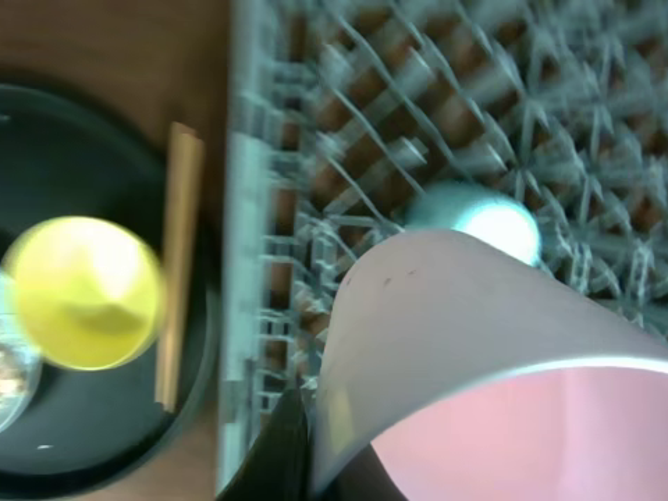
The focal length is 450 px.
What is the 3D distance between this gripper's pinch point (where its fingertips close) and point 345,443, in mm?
28

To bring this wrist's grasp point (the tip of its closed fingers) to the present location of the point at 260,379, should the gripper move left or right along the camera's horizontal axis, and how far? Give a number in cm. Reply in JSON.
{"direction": "left", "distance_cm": 5.9}

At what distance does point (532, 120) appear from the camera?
0.370 meters

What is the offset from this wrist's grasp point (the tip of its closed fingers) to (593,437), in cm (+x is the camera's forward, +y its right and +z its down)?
(0.4, 6.0, 0.6)

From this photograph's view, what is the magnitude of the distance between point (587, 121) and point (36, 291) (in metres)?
0.463

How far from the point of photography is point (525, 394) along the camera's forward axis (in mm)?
106

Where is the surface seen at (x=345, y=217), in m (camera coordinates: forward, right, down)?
(0.373, 0.009, -0.027)

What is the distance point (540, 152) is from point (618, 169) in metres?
0.065

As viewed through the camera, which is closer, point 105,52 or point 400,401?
point 400,401

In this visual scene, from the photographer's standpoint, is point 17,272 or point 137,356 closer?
point 17,272

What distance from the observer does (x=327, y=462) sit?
6.5cm

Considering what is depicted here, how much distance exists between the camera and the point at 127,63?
0.359 meters

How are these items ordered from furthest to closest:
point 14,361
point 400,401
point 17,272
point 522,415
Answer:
point 14,361 → point 17,272 → point 522,415 → point 400,401

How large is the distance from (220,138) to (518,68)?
0.810 ft

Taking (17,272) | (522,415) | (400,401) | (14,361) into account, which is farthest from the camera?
(14,361)

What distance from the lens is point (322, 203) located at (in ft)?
1.218

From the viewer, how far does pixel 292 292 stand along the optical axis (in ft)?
1.245

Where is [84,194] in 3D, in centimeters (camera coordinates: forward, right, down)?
(36.8, -21.0, -4.7)

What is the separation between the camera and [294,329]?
384 millimetres

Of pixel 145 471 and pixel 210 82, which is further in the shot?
pixel 145 471

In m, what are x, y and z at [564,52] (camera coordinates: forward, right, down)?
(0.357, 0.179, -0.155)

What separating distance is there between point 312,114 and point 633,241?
0.287m

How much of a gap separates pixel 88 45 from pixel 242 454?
37.2 centimetres

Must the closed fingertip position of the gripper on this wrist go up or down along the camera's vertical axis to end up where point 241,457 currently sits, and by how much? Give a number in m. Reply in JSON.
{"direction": "down", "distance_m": 0.151}

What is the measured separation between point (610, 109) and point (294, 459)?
0.400 m

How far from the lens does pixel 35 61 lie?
0.355m

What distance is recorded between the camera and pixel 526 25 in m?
0.362
